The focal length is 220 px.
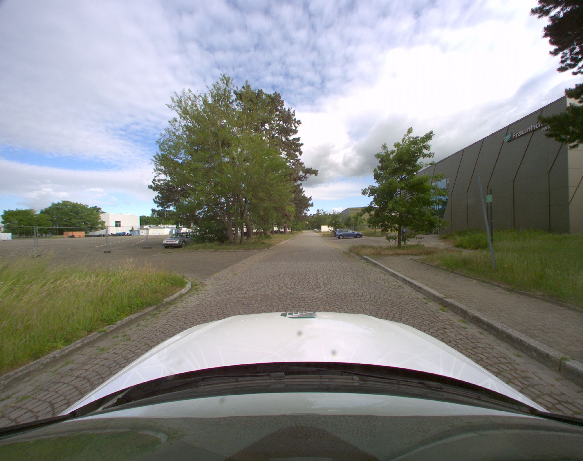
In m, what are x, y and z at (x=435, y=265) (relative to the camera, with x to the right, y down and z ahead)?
(4.92, 1.26, 7.67)

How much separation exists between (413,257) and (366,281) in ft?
15.8

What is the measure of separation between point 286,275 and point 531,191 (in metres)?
22.1

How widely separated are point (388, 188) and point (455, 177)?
796 inches

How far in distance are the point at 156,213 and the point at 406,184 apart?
77.9ft

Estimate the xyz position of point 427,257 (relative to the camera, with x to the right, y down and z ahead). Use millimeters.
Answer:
(5434, 1167, 8992)

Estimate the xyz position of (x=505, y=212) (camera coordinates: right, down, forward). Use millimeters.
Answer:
(19021, -1479, 19734)

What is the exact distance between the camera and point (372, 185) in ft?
44.3

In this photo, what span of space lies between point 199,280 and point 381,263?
23.3 ft

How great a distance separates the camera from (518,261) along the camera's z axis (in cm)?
595

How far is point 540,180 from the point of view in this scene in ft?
54.9

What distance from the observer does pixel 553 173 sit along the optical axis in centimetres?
1584

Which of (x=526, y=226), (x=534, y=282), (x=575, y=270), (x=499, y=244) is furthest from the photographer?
(x=526, y=226)

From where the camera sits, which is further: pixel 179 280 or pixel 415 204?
pixel 415 204

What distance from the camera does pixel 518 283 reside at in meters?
4.92

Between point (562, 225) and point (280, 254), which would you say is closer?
point (280, 254)

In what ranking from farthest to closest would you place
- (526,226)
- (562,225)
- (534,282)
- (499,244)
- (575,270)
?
1. (526,226)
2. (562,225)
3. (499,244)
4. (575,270)
5. (534,282)

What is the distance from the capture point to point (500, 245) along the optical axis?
12438 mm

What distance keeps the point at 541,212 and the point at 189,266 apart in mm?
24855

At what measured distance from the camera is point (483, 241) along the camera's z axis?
13.9m

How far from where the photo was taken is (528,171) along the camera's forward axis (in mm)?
17627

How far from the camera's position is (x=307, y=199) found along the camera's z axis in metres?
55.1

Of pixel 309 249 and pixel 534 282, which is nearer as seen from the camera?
pixel 534 282
